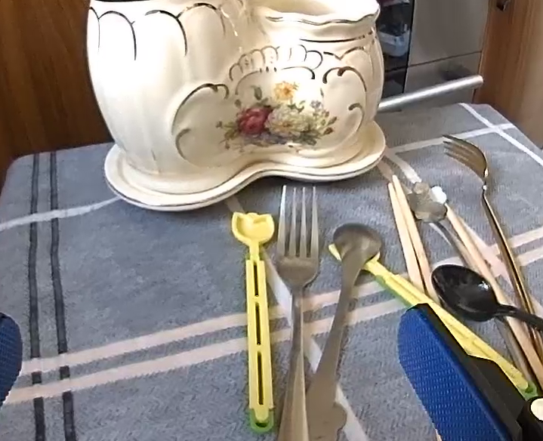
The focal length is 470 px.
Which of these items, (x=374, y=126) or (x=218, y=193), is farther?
(x=374, y=126)

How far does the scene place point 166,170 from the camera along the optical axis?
255mm

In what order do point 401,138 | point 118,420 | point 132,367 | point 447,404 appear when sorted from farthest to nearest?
point 401,138
point 132,367
point 118,420
point 447,404

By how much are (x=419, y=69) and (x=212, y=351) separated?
0.62 meters

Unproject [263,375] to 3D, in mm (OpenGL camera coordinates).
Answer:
(-2, -68, -197)

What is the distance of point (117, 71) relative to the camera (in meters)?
0.21

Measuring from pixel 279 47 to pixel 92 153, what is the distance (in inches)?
6.98

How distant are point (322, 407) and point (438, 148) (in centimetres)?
23.2

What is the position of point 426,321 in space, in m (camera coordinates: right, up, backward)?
(0.037, -0.024, -0.105)

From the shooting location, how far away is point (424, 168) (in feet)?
1.06

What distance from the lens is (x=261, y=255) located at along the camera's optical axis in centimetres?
26.0

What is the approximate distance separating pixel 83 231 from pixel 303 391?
0.536ft

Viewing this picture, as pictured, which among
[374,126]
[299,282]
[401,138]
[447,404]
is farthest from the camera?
[401,138]

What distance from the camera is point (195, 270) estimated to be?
0.25 m

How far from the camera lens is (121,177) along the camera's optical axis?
27.6 cm

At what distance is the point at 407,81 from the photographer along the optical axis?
2.249ft

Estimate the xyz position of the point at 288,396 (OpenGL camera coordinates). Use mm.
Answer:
(9, -77, -195)

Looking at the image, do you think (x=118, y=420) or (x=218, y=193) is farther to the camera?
(x=218, y=193)

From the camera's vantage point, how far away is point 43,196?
0.959ft

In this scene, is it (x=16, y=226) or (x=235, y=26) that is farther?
(x=16, y=226)

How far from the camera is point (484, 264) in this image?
9.90 inches

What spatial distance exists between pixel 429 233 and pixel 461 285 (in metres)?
0.05

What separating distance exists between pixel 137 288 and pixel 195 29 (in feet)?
0.45
